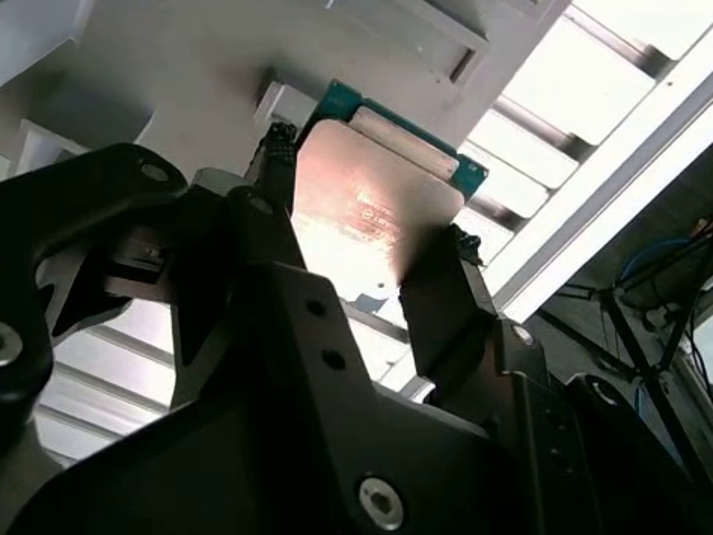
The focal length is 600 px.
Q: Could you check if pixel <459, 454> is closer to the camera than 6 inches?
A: Yes.
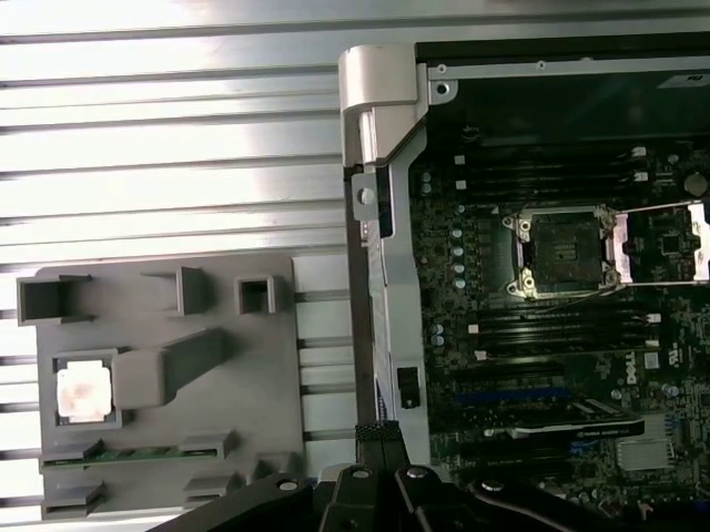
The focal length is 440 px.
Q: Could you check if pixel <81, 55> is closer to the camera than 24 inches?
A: Yes.
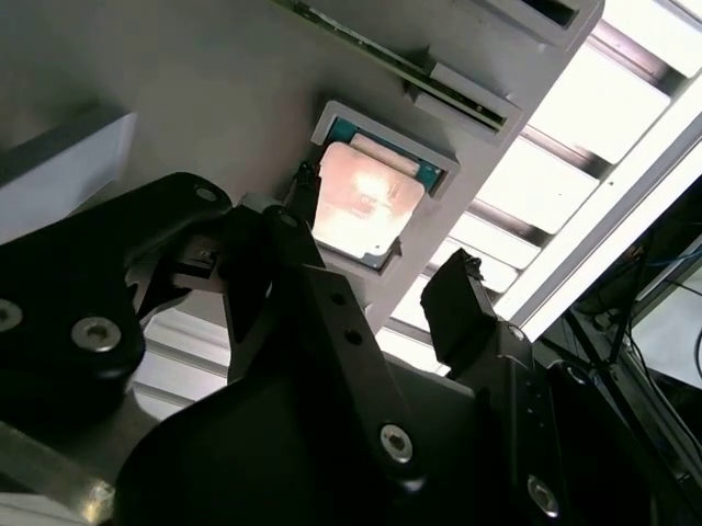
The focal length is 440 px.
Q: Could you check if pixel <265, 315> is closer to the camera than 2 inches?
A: No.
